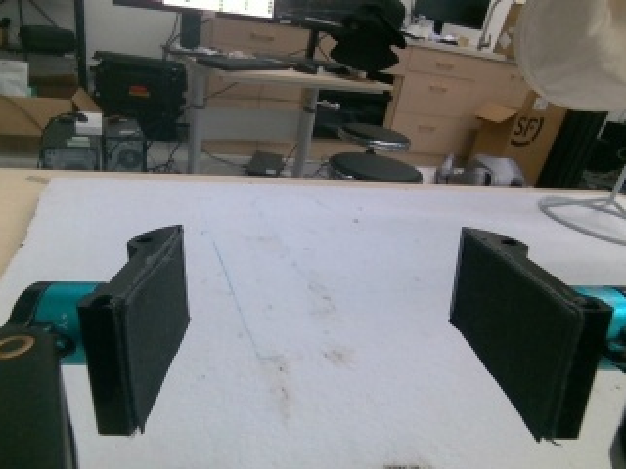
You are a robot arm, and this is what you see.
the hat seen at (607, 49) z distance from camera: 38 cm
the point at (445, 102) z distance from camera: 308 cm
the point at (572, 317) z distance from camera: 7 cm
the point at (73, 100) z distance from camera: 217 cm
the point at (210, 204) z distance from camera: 38 cm
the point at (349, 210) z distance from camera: 43 cm
